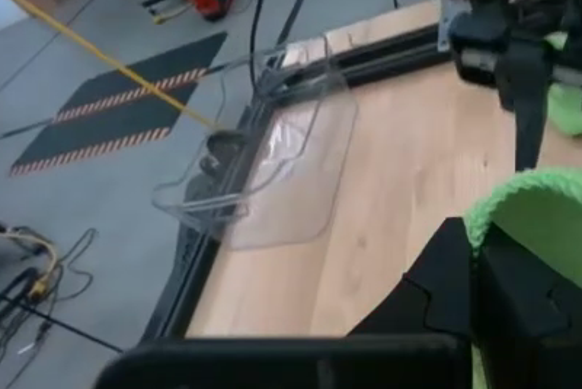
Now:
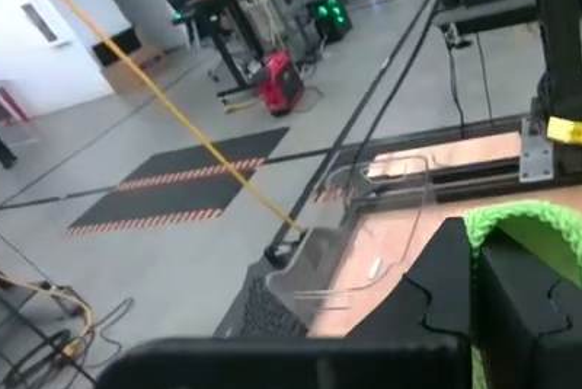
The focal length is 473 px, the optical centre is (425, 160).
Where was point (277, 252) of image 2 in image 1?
[213, 164]
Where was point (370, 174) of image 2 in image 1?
[282, 65]
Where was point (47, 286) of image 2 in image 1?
[1, 229]
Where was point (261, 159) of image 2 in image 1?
[202, 70]
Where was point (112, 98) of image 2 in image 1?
[28, 23]
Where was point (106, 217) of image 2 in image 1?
[50, 151]
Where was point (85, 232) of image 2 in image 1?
[30, 169]
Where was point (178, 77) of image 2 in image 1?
out of view
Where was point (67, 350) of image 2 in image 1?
[38, 287]
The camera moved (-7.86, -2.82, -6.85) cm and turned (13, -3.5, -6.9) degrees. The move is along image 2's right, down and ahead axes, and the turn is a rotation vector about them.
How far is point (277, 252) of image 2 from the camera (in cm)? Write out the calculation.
Match in image 1: (213, 164)
Lens distortion: small
With the camera's turn undone = (213, 164) rotated by (-13, 3.5, 6.9) degrees = (237, 248)
Shift in x = 237 − 277 = -40 px
Pixels from centre = 237 − 425 = -188 px
Depth = (focal length × move right − pixels from centre × move ahead) / shift = (473 × (-7.86) − (-188) × (-6.85)) / (-40) = (-3717.78 − 1287.8) / (-40) = -5005.58 / (-40) = 125.1 cm
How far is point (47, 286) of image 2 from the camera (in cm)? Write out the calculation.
Match in image 1: (1, 229)
Lens distortion: too large to triangulate
Depth by eye ≈ 256.2 cm
